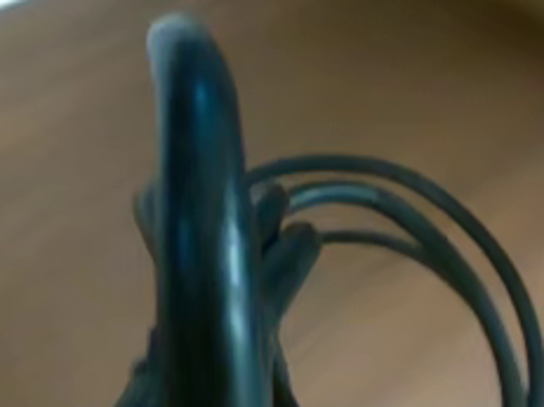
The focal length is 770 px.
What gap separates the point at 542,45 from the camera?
828 mm

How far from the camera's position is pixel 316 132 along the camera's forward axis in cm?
66.0

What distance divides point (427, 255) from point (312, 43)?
0.254 meters

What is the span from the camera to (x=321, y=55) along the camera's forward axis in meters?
0.729

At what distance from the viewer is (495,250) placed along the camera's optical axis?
620mm

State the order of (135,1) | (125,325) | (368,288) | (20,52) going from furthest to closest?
(135,1)
(20,52)
(368,288)
(125,325)

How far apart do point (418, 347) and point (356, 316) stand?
0.152 ft

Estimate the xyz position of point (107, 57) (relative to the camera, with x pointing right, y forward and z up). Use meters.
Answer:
(-0.145, 0.658, 0.129)

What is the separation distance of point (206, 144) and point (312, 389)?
45.3 centimetres

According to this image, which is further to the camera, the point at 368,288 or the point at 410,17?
the point at 410,17

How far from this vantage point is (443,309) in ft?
1.875

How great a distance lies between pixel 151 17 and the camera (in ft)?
2.322

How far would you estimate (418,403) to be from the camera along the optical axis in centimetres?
51.7

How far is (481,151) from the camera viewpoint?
69.3 cm

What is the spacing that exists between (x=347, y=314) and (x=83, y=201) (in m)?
0.206

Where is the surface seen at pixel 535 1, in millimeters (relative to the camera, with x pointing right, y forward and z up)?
(302, 883, 234)

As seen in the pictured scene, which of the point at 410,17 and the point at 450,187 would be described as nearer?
the point at 450,187

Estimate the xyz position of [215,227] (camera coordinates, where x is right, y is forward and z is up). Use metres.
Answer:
(-0.005, 0.068, -0.002)

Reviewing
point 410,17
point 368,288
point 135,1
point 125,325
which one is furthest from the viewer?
point 410,17

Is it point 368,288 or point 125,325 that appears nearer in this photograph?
point 125,325

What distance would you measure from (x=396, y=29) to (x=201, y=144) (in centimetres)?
74.9

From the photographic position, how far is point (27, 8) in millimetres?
677

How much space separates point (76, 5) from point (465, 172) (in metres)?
0.382
